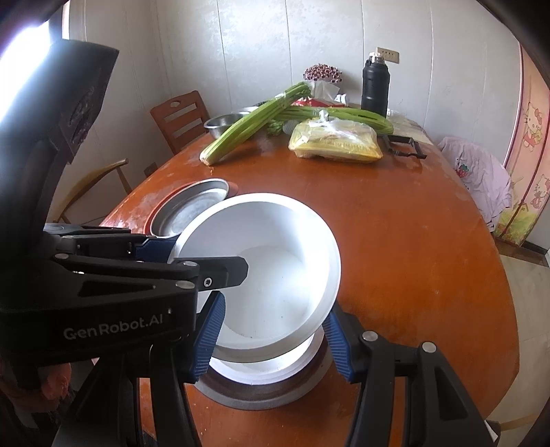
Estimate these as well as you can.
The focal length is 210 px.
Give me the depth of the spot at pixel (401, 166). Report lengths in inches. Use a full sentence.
From the viewpoint of this photo, the spot at pixel (401, 166) is 17 inches away.

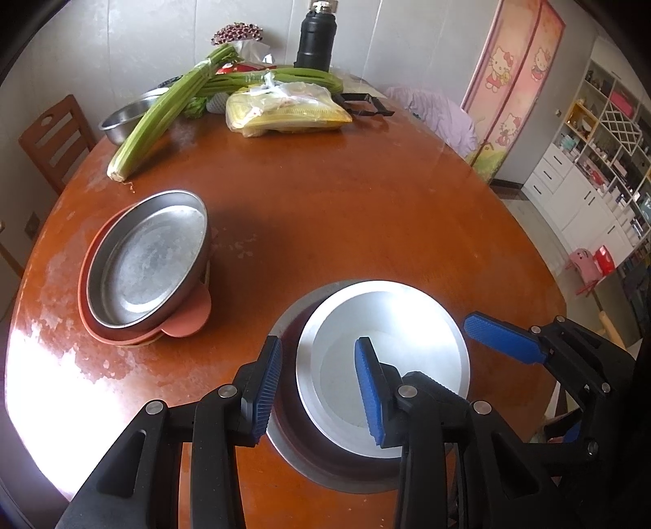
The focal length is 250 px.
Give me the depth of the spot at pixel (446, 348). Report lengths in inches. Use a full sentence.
From the viewpoint of this photo, the spot at pixel (446, 348) is 6 inches away.

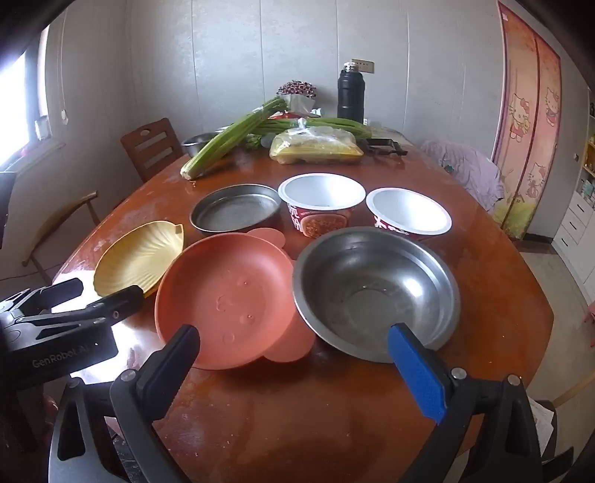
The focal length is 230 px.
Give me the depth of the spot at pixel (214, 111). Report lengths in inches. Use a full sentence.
From the viewpoint of this photo, the spot at pixel (214, 111) is 41 inches away.

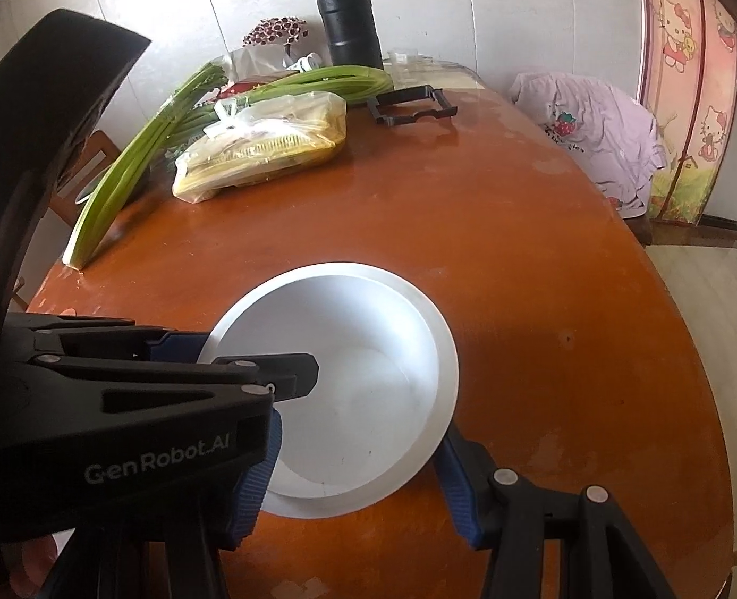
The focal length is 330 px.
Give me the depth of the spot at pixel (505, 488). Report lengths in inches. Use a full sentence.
From the viewpoint of this photo, the spot at pixel (505, 488) is 3 inches away.

